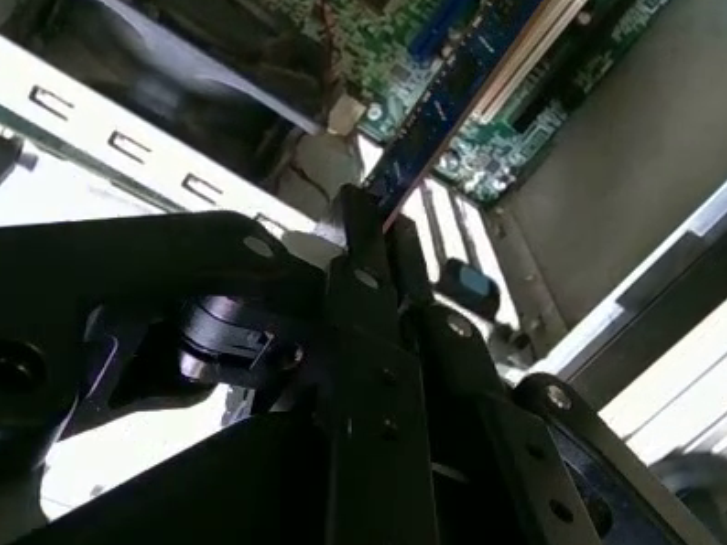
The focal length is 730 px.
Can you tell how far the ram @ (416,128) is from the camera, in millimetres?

153 millimetres, roughly.

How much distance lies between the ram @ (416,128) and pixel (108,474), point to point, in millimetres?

Approximately 415 millimetres.

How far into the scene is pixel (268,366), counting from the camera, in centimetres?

It's roughly 10.8 centimetres from the lens.

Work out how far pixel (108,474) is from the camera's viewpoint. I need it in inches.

Around 19.1 inches.

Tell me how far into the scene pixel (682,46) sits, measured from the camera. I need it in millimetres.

It's 307 millimetres away.

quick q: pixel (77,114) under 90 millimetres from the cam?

Nope

